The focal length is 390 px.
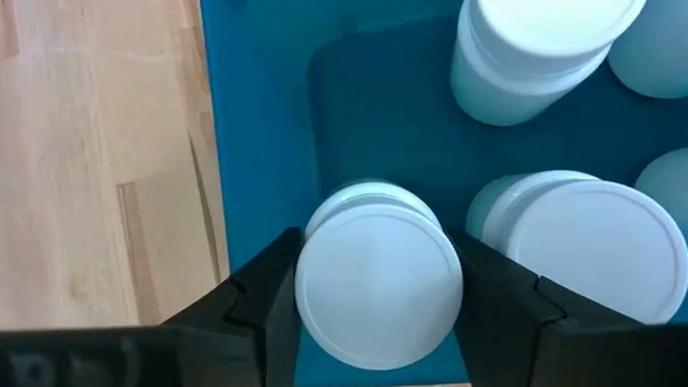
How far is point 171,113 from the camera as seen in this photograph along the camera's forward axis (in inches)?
7.40

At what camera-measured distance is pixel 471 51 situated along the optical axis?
0.347ft

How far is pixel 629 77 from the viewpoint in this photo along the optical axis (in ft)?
0.454

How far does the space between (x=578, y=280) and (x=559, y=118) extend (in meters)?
0.085

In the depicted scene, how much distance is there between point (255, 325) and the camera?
2.46 inches

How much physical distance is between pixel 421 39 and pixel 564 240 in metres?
0.107

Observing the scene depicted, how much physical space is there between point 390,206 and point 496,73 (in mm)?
51

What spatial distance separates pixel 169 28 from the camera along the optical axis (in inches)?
7.41

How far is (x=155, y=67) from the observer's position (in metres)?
0.190

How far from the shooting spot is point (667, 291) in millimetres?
86

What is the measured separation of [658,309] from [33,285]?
25.9 centimetres

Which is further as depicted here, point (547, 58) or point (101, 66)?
point (101, 66)

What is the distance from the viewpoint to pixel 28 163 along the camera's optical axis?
20.4 centimetres

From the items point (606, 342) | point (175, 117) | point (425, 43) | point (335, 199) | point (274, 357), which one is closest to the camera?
point (606, 342)

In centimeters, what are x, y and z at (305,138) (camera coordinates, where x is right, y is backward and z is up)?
(-1.6, -16.6, 2.3)

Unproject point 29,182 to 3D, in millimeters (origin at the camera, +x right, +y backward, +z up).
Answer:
(-164, -204, 6)

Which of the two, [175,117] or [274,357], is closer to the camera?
[274,357]

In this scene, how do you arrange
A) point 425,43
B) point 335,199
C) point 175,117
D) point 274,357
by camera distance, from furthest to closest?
point 175,117, point 425,43, point 335,199, point 274,357

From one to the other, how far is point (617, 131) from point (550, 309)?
11.8 cm

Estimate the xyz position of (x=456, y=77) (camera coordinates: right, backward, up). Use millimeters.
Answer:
(39, -135, 40)

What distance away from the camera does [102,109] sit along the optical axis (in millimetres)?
196

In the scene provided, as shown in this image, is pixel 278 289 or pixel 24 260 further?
pixel 24 260

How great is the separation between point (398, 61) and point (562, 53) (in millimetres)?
86
